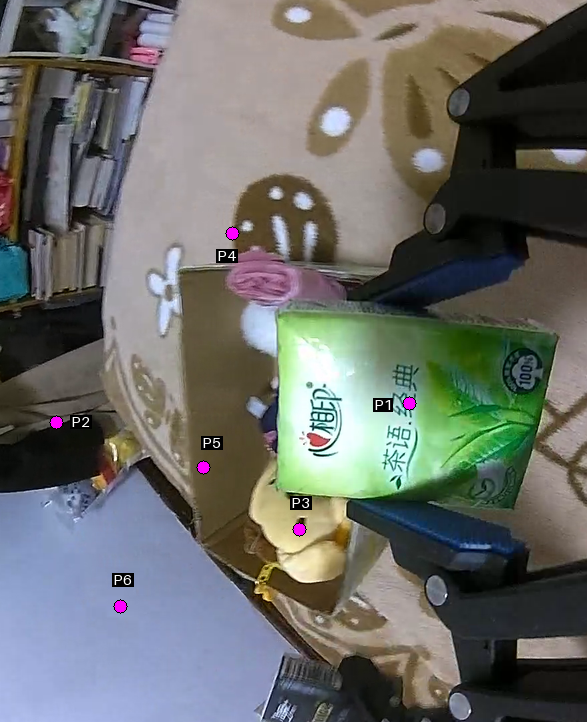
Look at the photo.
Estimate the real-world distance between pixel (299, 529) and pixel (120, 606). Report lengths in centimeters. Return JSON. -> {"result_cm": 104.7}
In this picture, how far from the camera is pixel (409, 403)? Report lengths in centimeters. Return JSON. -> {"result_cm": 9.7}
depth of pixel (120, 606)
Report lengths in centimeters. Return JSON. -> {"result_cm": 96.4}
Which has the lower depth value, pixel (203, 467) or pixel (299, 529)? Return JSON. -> {"result": "pixel (299, 529)"}
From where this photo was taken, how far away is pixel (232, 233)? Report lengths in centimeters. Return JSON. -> {"result_cm": 38.2}
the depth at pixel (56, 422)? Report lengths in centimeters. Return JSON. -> {"result_cm": 103.7}
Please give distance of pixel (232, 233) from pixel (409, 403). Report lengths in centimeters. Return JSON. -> {"result_cm": 32.6}
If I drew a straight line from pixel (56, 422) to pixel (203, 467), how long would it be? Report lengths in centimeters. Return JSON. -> {"result_cm": 94.1}
